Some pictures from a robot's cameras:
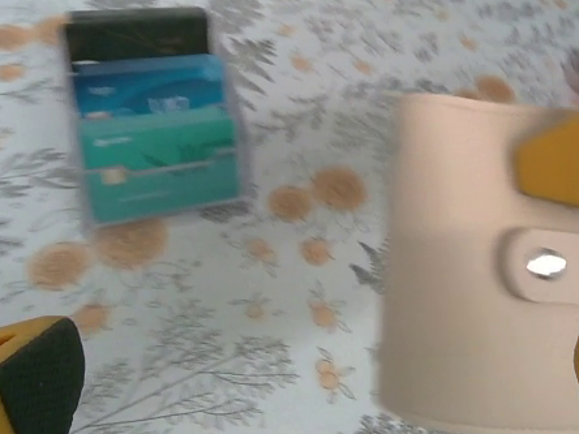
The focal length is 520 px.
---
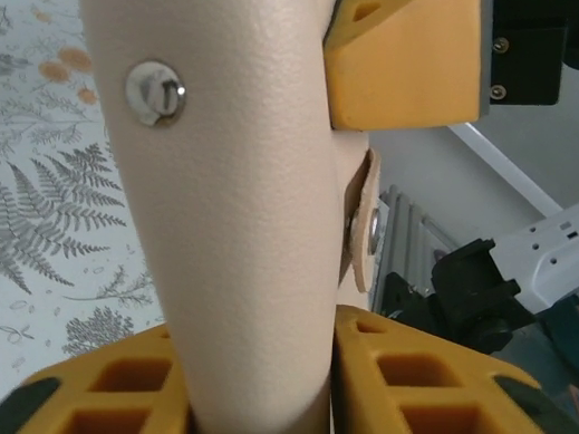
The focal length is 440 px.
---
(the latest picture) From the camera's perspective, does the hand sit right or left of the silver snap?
right
